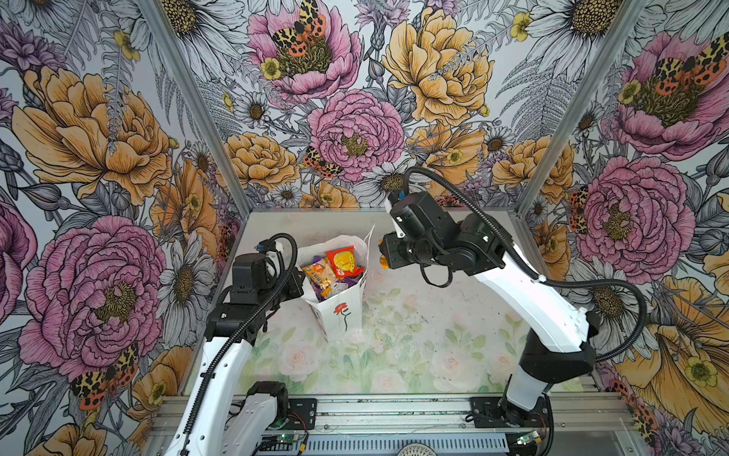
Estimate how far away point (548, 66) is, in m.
0.85
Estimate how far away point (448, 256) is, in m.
0.41
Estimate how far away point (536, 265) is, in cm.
109.0
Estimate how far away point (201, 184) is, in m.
0.95
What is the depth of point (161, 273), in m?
0.77
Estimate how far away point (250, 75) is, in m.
0.85
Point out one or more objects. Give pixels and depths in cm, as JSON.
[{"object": "aluminium front rail", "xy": [305, 423], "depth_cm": 73.3}]
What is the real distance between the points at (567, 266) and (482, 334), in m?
0.40
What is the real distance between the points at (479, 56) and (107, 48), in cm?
90.3
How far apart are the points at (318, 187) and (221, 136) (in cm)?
38.2
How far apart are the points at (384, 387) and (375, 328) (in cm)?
16.9
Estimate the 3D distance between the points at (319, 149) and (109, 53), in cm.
57.2
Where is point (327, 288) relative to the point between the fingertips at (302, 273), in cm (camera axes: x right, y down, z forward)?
6.3, 4.1, 1.4
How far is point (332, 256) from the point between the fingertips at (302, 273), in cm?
9.2
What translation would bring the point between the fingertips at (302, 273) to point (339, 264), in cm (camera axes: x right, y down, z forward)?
9.1, -2.2, 3.3
